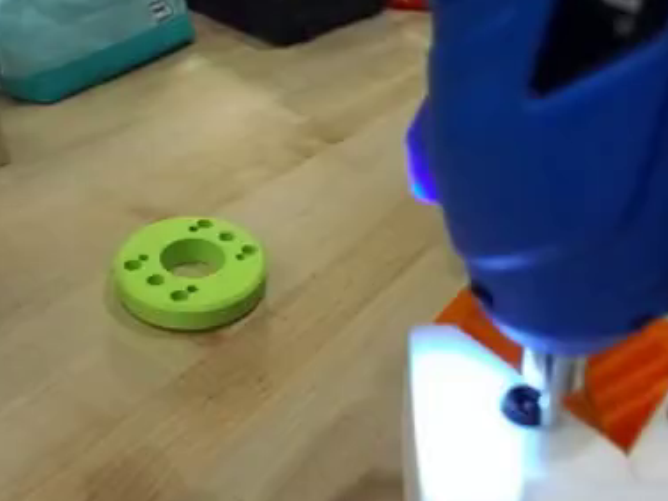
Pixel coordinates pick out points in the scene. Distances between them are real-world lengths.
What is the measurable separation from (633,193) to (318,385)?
0.27 metres

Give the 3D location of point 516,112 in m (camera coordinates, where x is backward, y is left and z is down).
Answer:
(-0.106, -0.031, -0.023)

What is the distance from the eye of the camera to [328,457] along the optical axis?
1.058ft

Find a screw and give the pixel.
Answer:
[523,406]

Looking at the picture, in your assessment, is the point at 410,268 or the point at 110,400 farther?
the point at 410,268

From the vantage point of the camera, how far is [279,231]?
0.46 m

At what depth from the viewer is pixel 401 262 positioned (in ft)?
1.48

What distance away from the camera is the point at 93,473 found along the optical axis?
0.30 meters

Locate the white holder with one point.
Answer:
(598, 471)

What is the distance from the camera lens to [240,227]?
461mm

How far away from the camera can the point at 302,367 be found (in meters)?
0.37

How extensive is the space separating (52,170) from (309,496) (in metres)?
0.32

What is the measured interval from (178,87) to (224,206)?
193mm

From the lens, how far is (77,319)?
1.236ft

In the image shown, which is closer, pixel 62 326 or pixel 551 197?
pixel 551 197

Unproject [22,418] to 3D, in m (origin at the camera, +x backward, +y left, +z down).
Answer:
(-0.323, 0.150, 0.081)

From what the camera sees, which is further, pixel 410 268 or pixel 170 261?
pixel 410 268

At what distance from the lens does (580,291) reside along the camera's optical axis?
11.8cm

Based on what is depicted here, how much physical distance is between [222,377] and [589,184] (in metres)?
0.28
